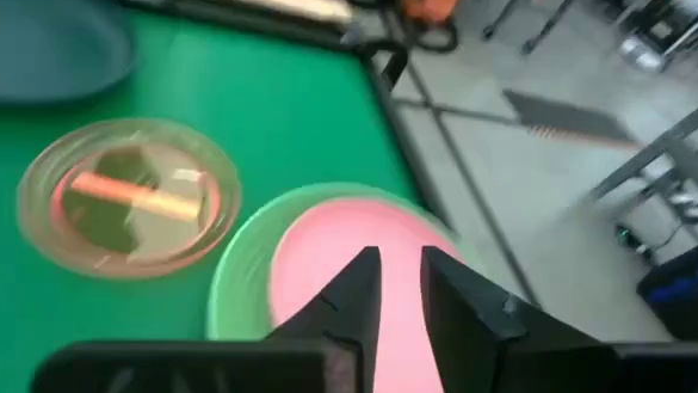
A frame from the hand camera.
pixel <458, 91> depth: 257 centimetres
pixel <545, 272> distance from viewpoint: 181 centimetres
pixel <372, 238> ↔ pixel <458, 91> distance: 242 centimetres
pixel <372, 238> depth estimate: 37 centimetres
